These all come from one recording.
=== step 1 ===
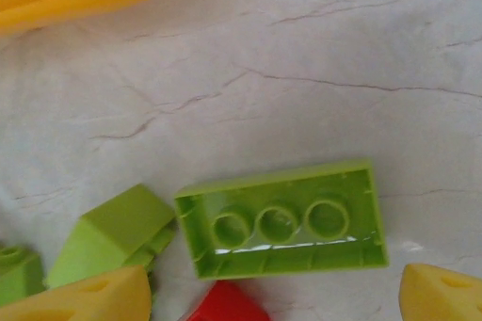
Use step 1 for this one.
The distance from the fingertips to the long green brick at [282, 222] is 3 cm.
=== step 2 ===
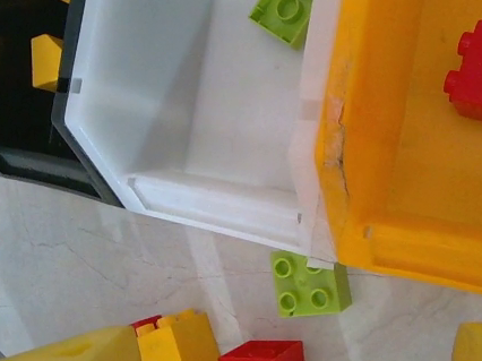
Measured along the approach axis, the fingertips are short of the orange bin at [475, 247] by 6 cm.
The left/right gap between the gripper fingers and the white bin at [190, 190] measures 5 cm to the left.
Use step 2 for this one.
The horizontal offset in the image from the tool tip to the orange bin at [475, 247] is 6 cm to the right.
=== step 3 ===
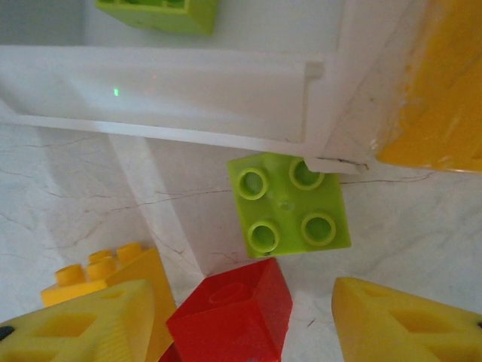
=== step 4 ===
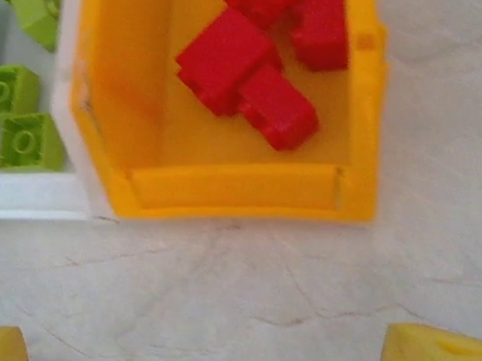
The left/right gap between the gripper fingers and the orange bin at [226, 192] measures 1 cm to the right.
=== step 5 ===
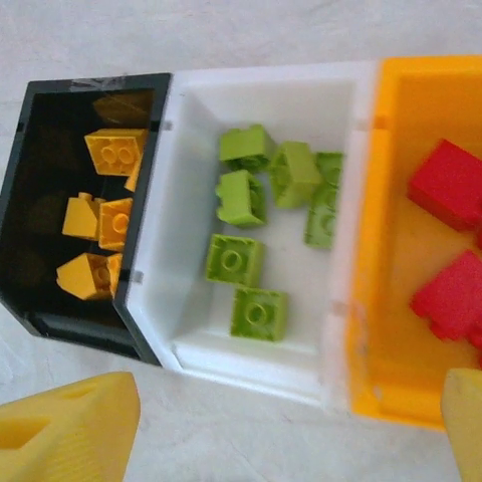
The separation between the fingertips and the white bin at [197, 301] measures 18 cm.
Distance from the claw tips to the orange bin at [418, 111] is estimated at 17 cm.
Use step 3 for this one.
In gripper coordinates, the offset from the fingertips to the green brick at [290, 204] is 1 cm to the right, 3 cm up and 1 cm forward.
